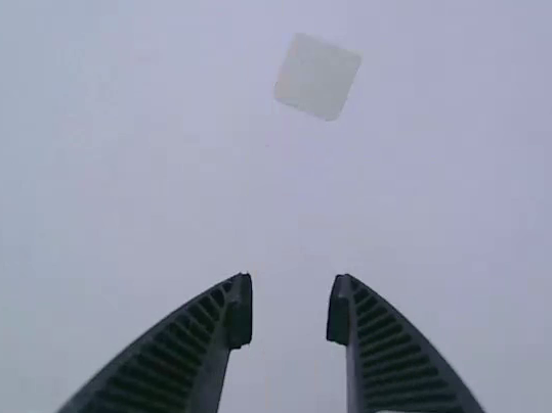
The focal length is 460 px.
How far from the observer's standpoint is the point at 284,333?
0.38 meters

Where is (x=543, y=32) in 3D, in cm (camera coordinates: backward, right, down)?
(-35.2, 20.8, -13.6)

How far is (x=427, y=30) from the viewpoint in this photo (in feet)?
1.16

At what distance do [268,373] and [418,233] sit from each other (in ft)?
0.55

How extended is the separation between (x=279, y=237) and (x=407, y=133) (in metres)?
0.13

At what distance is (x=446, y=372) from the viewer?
88 mm

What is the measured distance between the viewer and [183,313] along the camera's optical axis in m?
0.11

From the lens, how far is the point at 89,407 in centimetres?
7.9

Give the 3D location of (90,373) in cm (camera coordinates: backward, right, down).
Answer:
(-38.7, -15.1, 13.6)

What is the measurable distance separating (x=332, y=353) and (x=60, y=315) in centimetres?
22.1

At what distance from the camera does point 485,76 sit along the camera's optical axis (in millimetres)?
358

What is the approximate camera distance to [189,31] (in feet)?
1.17

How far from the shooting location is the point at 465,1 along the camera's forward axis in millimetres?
350

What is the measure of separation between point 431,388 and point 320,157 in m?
0.29

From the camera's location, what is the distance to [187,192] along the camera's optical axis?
14.46 inches

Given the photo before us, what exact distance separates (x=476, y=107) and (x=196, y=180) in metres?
0.23

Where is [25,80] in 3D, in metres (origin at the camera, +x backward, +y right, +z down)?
(-0.363, -0.194, -0.098)

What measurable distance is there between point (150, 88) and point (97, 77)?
4.1 centimetres
